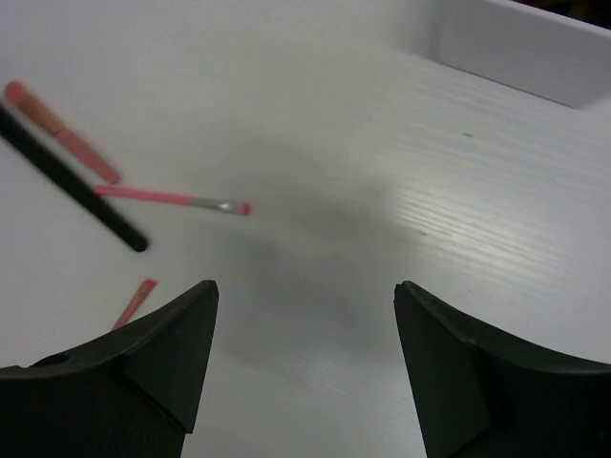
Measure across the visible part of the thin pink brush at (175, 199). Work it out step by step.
Real span ≈ 10.5 cm
Endpoints: (94, 189), (252, 209)
Span in the image = √((252 - 94)² + (209 - 189)²) = 159 px
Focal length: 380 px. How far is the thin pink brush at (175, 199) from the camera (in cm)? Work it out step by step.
Distance = focal length · real span / span in the image = 380 · 10.5 / 159 = 25.1 cm
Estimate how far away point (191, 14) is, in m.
0.227
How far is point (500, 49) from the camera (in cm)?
17.3
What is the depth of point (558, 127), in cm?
20.2
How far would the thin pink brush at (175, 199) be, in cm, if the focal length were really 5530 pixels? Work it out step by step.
Distance = focal length · real span / span in the image = 5530 · 10.5 / 159 = 365.2 cm
